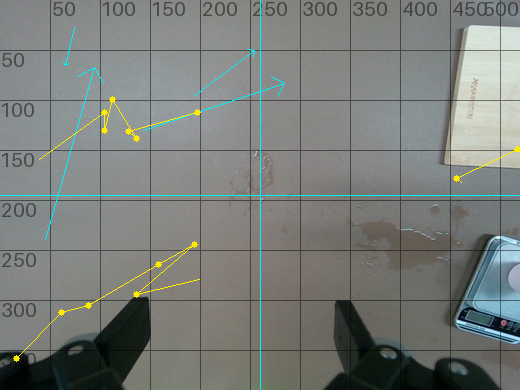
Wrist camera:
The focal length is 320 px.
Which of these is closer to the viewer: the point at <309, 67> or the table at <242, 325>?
the point at <309, 67>

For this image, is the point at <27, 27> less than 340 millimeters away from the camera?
no

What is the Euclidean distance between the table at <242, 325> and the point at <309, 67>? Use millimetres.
520 millimeters

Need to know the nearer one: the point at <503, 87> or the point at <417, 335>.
the point at <503, 87>

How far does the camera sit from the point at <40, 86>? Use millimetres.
564 millimeters

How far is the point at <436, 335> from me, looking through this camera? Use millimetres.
654 millimeters

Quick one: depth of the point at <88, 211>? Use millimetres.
605 millimeters

